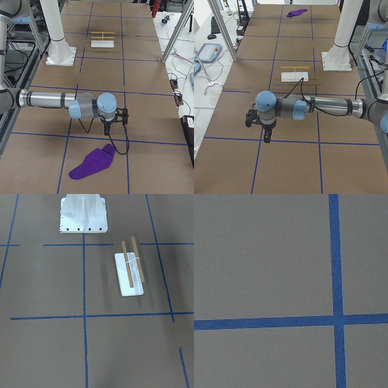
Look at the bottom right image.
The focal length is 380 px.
Measured from the camera, the point at (238, 206) is 39.6 centimeters away.
In camera coordinates, the point at (330, 261) has a depth of 38.6 centimeters.
The photo places the brown table seen at (336, 320) at a depth of 37.8 centimeters.
The depth of the point at (309, 254) is 38.7 centimeters.
The point at (305, 352) is at a depth of 37.5 centimeters.
The distance between the lens and the point at (278, 367) is 37.4 centimeters.
The distance of the point at (309, 254) from the brown table seen at (336, 320) is about 7.2 centimeters.
